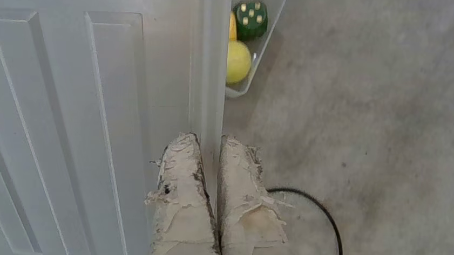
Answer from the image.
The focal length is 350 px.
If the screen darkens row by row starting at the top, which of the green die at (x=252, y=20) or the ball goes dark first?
The green die.

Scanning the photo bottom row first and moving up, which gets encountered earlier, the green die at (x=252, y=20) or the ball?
The ball.

